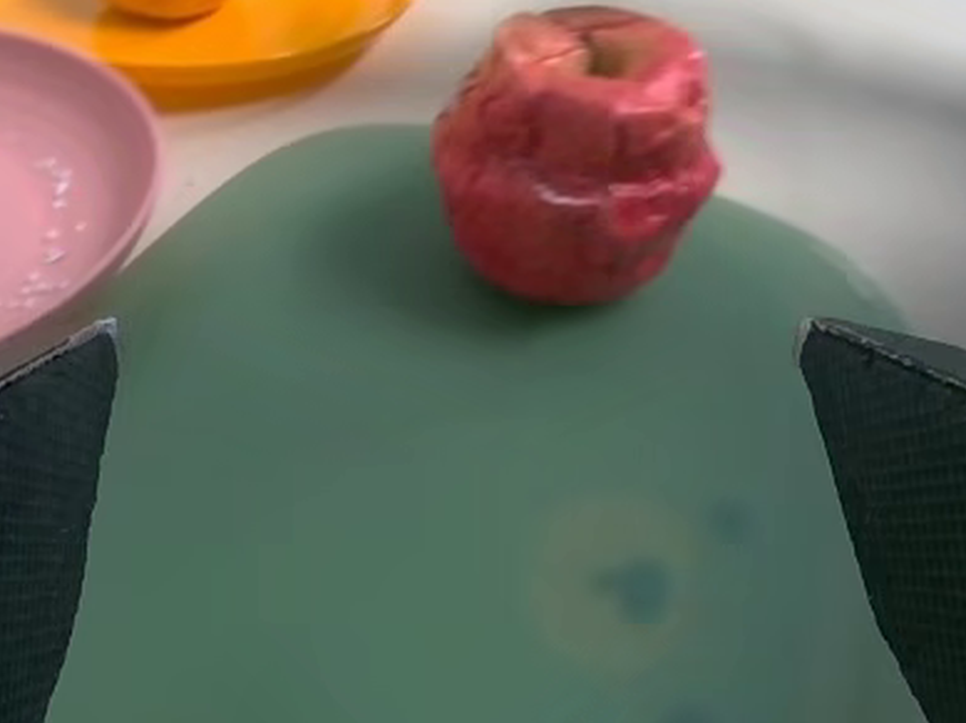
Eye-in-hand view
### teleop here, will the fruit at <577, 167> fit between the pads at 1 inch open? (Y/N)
N

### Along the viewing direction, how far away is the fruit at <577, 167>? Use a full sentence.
The scene depth at the fruit at <577, 167> is 9.3 inches.

